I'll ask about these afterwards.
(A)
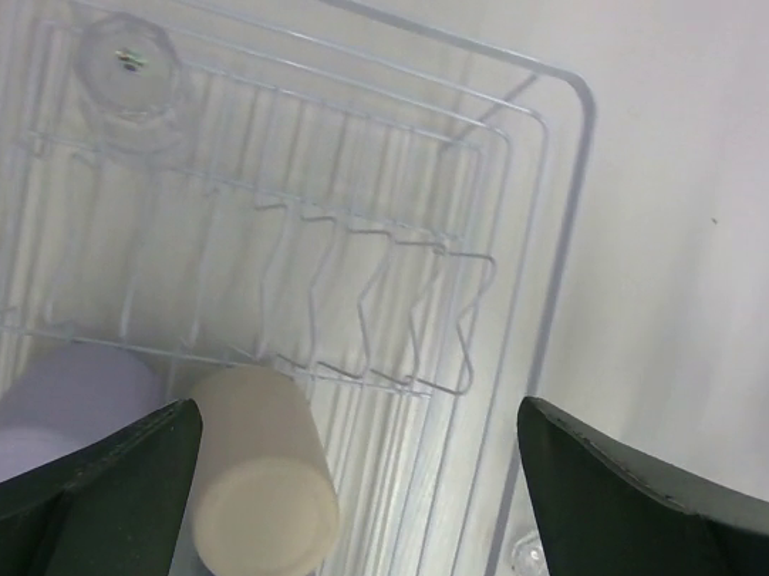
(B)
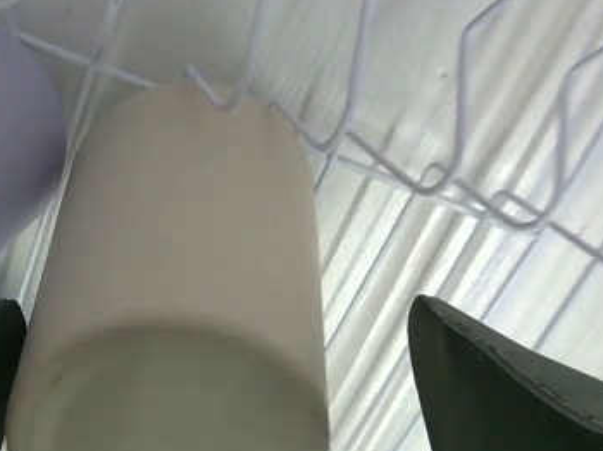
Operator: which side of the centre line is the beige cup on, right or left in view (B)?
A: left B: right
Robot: A
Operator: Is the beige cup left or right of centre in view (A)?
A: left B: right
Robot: A
